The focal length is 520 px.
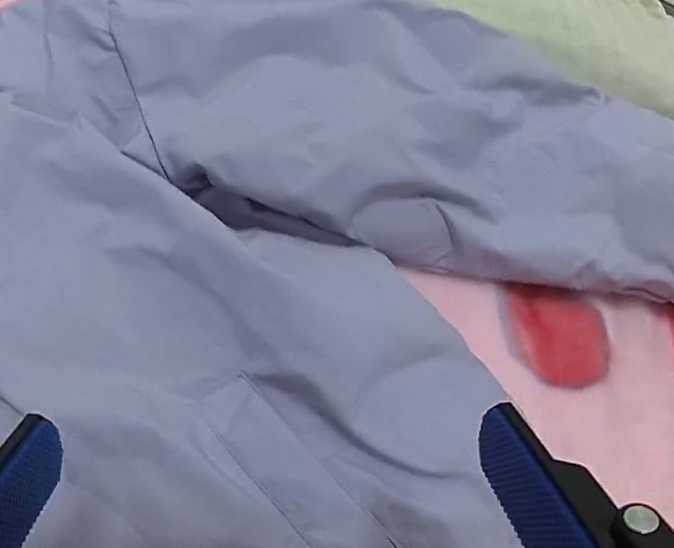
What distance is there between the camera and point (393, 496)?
0.565 ft

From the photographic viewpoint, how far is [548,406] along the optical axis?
23.9 cm

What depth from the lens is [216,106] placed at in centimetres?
25.0

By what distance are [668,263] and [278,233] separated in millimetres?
233

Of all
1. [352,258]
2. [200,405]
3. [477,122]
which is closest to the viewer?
[200,405]

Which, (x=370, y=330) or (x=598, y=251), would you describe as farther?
(x=598, y=251)

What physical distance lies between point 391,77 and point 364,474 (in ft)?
0.669

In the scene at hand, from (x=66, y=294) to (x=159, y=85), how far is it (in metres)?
0.137

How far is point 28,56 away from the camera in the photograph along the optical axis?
280 millimetres

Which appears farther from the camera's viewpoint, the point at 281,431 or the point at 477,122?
the point at 477,122

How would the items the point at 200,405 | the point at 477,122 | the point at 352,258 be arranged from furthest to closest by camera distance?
the point at 477,122 > the point at 352,258 > the point at 200,405

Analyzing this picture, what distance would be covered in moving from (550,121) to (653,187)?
80 mm

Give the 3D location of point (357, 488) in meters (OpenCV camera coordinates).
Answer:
(0.008, 0.075, 0.172)

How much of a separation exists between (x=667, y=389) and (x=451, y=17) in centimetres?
26.1

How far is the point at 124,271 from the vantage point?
192 mm

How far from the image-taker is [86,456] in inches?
6.13

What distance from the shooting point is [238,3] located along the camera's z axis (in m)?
0.273

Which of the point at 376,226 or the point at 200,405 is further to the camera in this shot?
the point at 376,226

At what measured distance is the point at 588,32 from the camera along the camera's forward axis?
13.39 inches

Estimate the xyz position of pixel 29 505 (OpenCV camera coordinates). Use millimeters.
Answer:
(-61, 47, 84)

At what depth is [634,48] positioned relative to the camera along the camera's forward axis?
0.360m

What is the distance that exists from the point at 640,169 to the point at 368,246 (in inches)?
7.55

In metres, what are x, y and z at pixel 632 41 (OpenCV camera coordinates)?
(0.263, -0.198, 0.366)
